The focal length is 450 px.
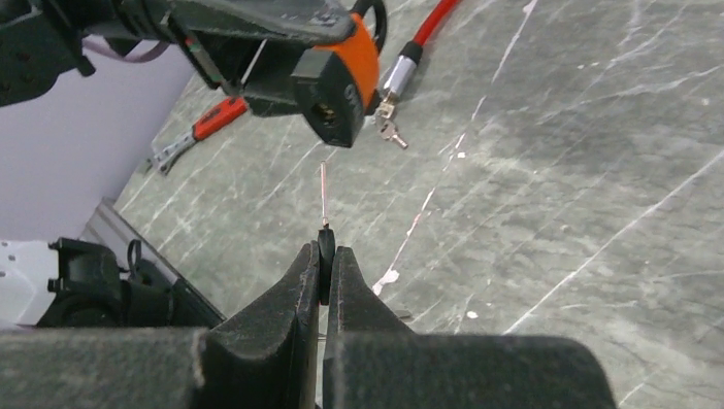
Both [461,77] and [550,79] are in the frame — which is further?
[461,77]

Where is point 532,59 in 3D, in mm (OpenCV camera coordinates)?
(154, -132, 407)

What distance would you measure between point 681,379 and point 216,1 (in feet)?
1.08

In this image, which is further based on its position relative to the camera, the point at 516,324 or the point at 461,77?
the point at 461,77

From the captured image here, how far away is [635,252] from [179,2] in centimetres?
31.5

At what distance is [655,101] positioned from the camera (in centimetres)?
33.9

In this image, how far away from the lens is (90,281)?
1.365 ft

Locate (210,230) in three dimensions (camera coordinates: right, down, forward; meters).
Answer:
(-0.188, 0.032, 0.550)

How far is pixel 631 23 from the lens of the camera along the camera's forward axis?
372mm

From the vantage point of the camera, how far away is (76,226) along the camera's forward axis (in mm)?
698

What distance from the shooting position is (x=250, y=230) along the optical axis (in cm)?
51.2

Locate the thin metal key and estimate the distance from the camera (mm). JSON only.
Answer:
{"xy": [324, 202], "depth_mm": 459}

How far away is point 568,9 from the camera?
0.41 m

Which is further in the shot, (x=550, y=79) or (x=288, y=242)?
(x=288, y=242)

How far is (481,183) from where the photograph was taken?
1.267 ft

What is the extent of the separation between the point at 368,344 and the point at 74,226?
80.9 cm

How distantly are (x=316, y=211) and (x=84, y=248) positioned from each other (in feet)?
0.77

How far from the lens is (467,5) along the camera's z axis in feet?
1.55
